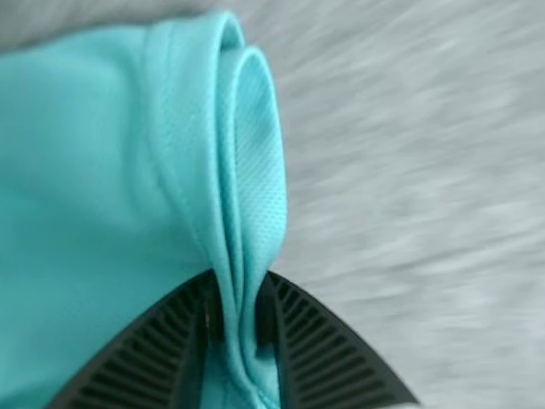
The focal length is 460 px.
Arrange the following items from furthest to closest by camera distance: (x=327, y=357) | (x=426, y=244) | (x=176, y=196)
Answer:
(x=426, y=244) → (x=176, y=196) → (x=327, y=357)

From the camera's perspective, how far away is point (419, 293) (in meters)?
0.18

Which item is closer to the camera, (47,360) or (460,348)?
(47,360)

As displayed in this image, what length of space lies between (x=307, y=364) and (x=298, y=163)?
0.311 ft

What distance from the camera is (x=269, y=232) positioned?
12.8 centimetres

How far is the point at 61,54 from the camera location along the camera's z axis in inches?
5.50

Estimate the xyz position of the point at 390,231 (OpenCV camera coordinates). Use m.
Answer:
(0.046, 0.010, 0.180)

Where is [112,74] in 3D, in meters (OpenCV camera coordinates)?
(-0.047, -0.038, 0.137)

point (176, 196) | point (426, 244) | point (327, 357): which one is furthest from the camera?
point (426, 244)

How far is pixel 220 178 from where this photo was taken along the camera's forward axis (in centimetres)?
12.7

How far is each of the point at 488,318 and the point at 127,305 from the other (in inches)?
5.41

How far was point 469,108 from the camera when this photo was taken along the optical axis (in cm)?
17.4

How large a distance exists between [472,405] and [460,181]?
93 millimetres

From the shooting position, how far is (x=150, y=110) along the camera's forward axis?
0.431ft

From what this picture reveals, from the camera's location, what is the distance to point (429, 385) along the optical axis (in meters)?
0.19

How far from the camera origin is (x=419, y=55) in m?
0.17

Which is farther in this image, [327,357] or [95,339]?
[95,339]

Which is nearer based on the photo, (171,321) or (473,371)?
(171,321)

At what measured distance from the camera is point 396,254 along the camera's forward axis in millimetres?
181

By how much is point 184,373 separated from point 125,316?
5.7cm

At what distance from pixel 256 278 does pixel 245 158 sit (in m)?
0.03

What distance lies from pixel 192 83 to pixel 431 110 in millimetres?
93

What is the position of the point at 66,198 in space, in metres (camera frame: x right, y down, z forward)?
(-0.061, -0.002, 0.140)
